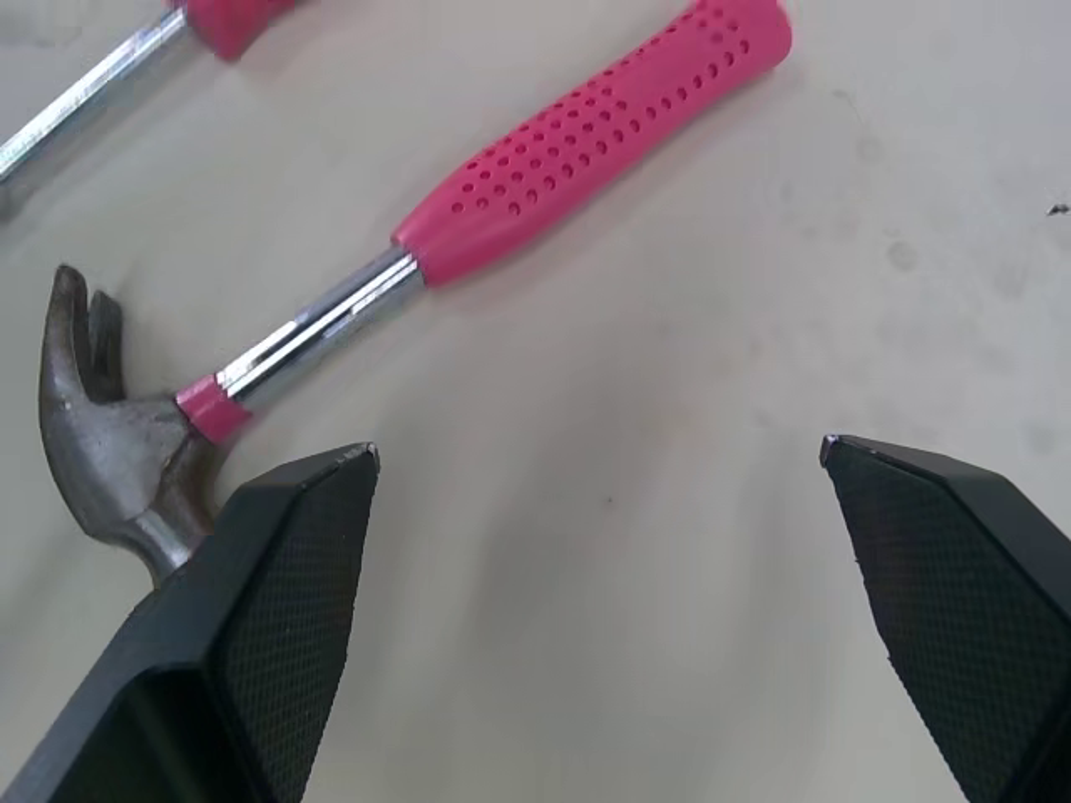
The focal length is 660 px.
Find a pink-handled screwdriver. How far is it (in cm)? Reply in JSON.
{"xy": [522, 184], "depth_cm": 13.8}
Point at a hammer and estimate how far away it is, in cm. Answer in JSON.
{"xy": [131, 460], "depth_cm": 11.7}
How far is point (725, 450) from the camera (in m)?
0.135
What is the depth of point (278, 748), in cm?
6.4
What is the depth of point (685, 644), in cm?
12.3
